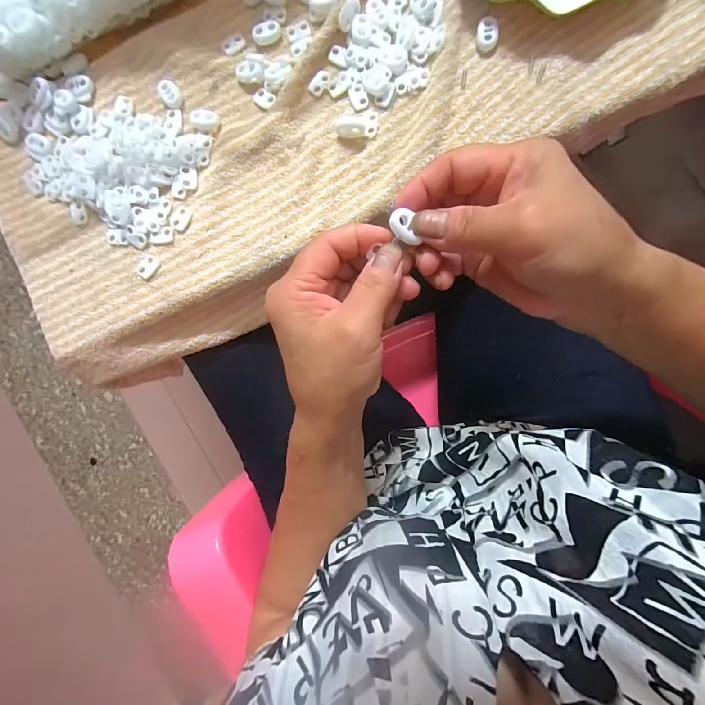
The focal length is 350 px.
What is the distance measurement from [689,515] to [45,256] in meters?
0.454

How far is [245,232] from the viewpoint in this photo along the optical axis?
0.275 metres

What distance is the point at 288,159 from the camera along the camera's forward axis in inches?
10.68

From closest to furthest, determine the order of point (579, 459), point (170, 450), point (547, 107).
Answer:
point (579, 459), point (547, 107), point (170, 450)

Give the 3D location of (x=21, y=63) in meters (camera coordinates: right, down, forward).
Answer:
(-0.256, -0.223, 0.269)

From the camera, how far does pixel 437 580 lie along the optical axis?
0.178m

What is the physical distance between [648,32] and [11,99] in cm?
49.9

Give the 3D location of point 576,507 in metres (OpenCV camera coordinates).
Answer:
(0.110, 0.076, 0.171)

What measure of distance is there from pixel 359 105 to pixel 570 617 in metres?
0.332

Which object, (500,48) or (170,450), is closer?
(500,48)

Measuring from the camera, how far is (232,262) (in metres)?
0.274

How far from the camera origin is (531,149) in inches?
6.49

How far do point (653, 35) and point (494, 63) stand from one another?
0.111 m

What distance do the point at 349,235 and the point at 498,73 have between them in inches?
7.73

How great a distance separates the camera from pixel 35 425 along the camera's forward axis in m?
0.847

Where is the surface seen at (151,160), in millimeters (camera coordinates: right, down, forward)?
(-156, -149, 271)

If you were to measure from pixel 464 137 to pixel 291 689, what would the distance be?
35.7 centimetres

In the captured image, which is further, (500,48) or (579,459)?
(500,48)

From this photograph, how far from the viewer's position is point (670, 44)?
25.0cm

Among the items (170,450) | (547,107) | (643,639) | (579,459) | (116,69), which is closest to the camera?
(643,639)

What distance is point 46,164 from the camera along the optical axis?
286 mm

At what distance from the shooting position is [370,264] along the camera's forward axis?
0.625 feet
